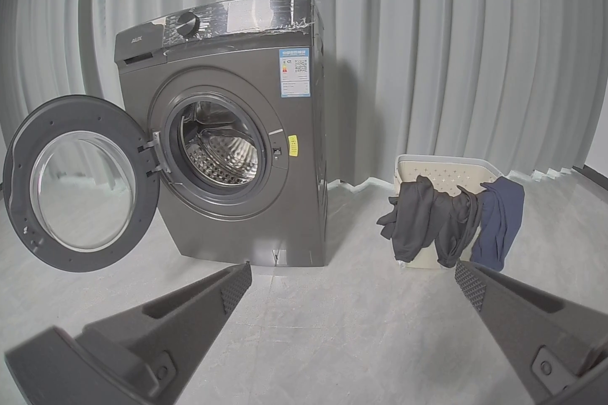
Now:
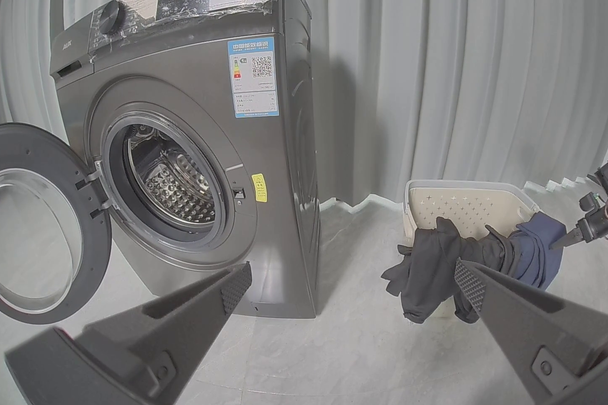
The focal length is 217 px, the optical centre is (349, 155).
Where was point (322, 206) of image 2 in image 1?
[328, 186]
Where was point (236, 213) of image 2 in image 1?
[273, 166]
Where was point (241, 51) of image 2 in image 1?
[288, 56]
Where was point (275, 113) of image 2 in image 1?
[308, 95]
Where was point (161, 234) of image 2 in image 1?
[204, 190]
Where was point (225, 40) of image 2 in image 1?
[278, 48]
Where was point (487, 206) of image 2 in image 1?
[463, 176]
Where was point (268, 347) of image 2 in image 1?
[284, 290]
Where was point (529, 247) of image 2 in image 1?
[490, 198]
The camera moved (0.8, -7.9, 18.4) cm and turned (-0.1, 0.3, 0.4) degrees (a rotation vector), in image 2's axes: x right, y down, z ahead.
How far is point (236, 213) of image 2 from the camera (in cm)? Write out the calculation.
Same point in image 1: (273, 166)
Lens distortion: too large to triangulate
Estimated depth: about 37.7 cm
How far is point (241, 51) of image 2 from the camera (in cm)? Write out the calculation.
Same point in image 1: (288, 56)
Lens distortion: too large to triangulate
Estimated depth: about 26.2 cm
